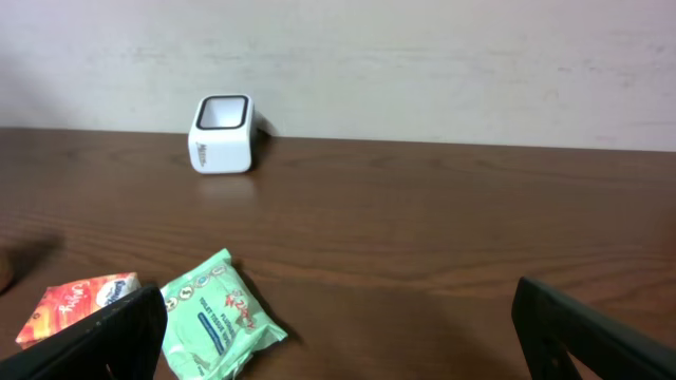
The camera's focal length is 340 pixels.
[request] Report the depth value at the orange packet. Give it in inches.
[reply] 10.7 in
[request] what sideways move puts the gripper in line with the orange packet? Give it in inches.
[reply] left: 8.3 in
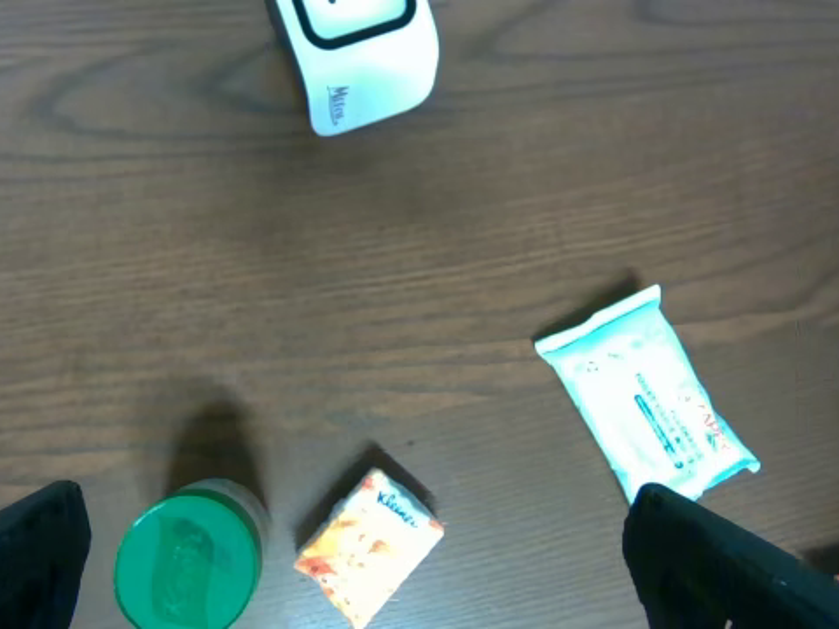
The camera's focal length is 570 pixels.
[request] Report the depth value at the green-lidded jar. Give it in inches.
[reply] 10.2 in
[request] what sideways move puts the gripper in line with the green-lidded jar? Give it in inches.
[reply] left: 2.8 in
